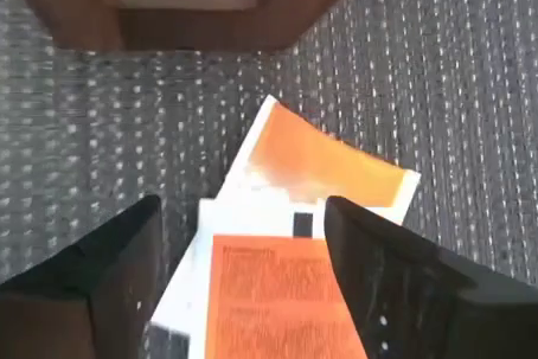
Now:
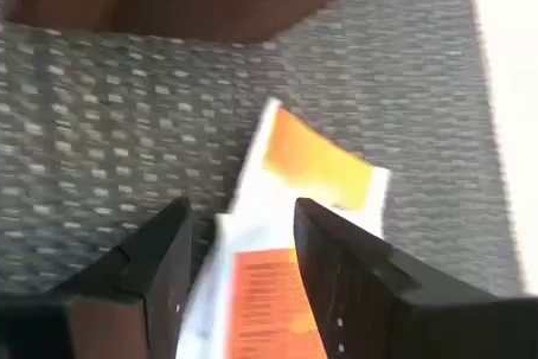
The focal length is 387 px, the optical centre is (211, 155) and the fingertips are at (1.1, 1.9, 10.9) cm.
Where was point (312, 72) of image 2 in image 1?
[336, 75]
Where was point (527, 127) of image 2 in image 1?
out of view
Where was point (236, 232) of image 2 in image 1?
[219, 217]
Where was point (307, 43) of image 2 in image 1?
[335, 45]
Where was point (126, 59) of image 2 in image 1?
[151, 72]
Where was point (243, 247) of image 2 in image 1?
[226, 230]
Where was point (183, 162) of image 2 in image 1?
[191, 159]
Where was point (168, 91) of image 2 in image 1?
[186, 98]
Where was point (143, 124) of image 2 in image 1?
[161, 126]
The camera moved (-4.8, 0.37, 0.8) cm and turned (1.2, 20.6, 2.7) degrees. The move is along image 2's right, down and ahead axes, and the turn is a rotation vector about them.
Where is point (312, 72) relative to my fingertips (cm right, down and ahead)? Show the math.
Same point in image 1: (336, 75)
Lens distortion: small
With the camera's turn undone = (336, 75) rotated by (-1.2, -20.6, -2.7) degrees = (189, 85)
Shift in x = 189 - 312 = -123 px
Pixels from centre = 189 - 211 = -22 px
Depth = (focal length * move right - pixels from centre * move ahead) / shift = (387 * (-4.8) - (-22) * 0.8) / (-123) = (-1857.6 - (-17.6)) / (-123) = -1840 / (-123) = 15.0 cm
Right of the camera = (x - centre x) * depth / focal length = (312 - 211) * 15.0 / 387 = 3.9 cm
Down from the camera = (y - centre y) * depth / focal length = (72 - 155) * 15.0 / 387 = -3.2 cm
From the fingertips = (right, down, depth) - fingertips = (3.9, -3.2, 15.0) - (1.1, 1.9, 10.9) = (2.8, -5.1, 4.1) cm
Is that point where the fingertips would close? no
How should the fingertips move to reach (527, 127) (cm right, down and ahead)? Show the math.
Same point in image 1: out of view, so can't triangulate
Depth ~ 23.0 cm
Right of the camera ~ 19.1 cm
Down from the camera ~ -1.7 cm
From the fingertips = (right, down, depth) - fingertips = (19.1, -1.7, 23.0) - (1.1, 1.9, 10.9) = (18.0, -3.6, 12.1) cm
Is that point where the fingertips would close? no
